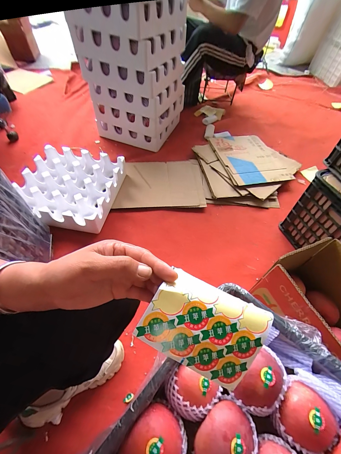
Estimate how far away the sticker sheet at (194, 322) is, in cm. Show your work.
Edge pixels: (152, 298), (256, 355)
True size ≈ 11.7 cm
Apparent size = √((256 − 152)² + (355 − 298)²) = 119 px
Focal length ≈ 210 px
Depth = focal length × true size ÷ apparent size = 210 × 11.7 ÷ 119 = 20.6 cm
